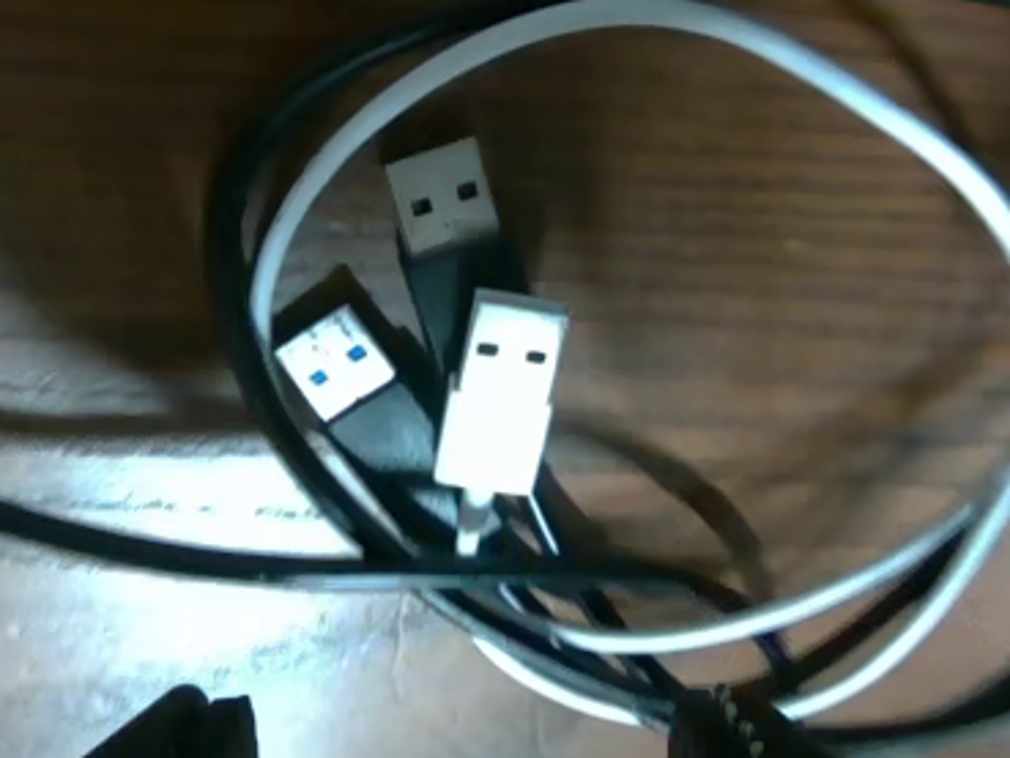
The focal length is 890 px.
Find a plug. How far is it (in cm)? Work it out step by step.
Position in the image: (502, 384)
Endpoints: (479, 491), (527, 297)
Apparent span = sqrt((527 - 479)^2 + (491 - 297)^2) = 200 px
Actual span ≈ 2.6 cm
Distance = focal length * actual span / apparent span = 890 * 2.6 / 200 = 11.6 cm
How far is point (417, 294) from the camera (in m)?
0.11
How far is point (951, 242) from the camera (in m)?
0.13
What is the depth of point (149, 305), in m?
0.11
